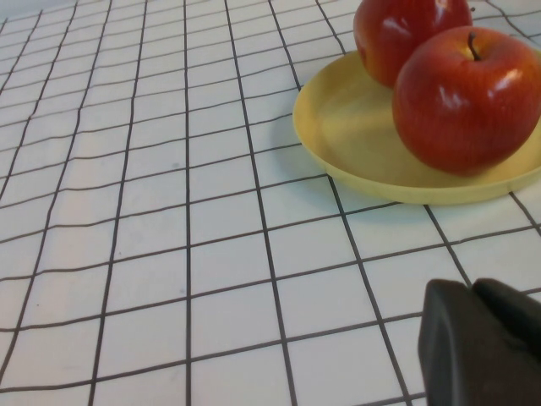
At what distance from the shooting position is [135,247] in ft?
1.05

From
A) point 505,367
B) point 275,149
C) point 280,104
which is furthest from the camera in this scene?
point 280,104

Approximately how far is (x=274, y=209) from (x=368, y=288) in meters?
0.09

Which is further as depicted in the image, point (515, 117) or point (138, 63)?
point (138, 63)

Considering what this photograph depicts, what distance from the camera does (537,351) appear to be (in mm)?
83

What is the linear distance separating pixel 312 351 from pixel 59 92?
1.254ft

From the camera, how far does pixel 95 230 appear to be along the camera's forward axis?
339mm

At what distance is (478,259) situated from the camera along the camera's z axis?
26.5cm

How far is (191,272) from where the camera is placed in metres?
0.29

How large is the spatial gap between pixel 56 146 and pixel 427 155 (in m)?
0.30

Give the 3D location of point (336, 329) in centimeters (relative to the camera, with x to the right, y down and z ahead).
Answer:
(3.4, 5.8, 25.0)

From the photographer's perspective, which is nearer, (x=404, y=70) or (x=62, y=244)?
(x=404, y=70)

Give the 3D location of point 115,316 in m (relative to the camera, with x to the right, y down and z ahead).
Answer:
(-0.083, 0.059, 0.282)

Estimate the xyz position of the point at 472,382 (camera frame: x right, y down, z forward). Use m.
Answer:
(0.030, 0.025, 0.075)

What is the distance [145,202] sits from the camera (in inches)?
13.80

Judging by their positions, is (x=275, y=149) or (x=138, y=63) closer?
(x=275, y=149)

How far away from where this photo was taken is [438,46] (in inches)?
10.87

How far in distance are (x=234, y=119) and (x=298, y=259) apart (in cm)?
16.2

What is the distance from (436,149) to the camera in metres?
0.28

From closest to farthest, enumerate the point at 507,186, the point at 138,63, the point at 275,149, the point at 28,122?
the point at 507,186, the point at 275,149, the point at 28,122, the point at 138,63

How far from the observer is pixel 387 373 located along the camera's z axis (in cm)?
22.9

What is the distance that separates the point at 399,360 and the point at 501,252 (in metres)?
0.08

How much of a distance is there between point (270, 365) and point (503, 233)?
0.466 ft
